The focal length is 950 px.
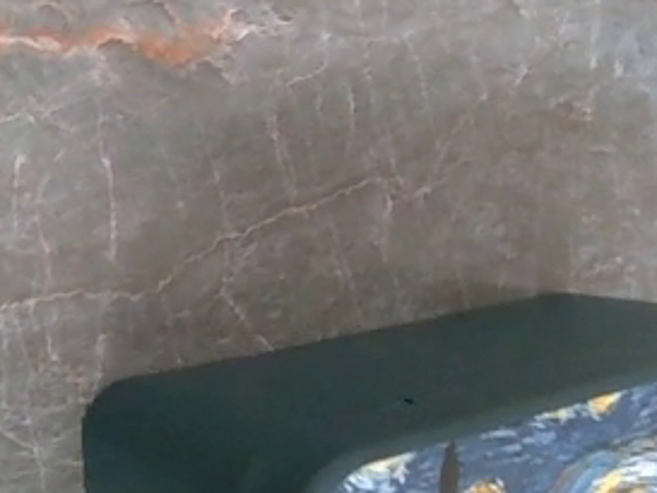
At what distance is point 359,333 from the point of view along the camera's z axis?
244mm

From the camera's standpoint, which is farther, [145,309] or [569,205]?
[569,205]

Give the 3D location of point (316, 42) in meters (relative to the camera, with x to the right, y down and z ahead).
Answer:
(-0.004, -0.049, 0.232)

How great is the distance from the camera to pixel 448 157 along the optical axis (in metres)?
0.263

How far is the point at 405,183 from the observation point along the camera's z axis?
25.3 cm

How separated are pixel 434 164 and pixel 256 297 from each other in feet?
0.216

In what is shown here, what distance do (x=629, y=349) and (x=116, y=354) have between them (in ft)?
0.347

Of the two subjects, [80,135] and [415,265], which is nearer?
[80,135]

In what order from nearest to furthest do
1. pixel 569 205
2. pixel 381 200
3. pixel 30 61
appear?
pixel 30 61, pixel 381 200, pixel 569 205

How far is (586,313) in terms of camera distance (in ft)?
0.839

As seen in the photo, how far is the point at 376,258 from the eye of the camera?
248 mm

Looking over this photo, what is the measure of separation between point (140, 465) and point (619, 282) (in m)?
0.191

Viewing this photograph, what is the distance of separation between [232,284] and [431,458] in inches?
3.17

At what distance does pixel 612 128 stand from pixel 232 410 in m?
0.183

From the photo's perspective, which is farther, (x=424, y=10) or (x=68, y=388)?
(x=424, y=10)

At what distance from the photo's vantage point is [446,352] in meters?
0.212

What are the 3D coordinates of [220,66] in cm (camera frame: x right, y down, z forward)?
(-2.5, -4.1, 21.4)

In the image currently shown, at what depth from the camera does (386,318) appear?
0.252 m

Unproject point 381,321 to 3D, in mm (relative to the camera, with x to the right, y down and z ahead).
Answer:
(13, 19, 251)

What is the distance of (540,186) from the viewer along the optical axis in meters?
0.289

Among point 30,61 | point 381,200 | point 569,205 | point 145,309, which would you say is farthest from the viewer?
point 569,205

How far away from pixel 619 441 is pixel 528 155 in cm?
11.7

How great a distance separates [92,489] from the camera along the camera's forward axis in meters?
0.192
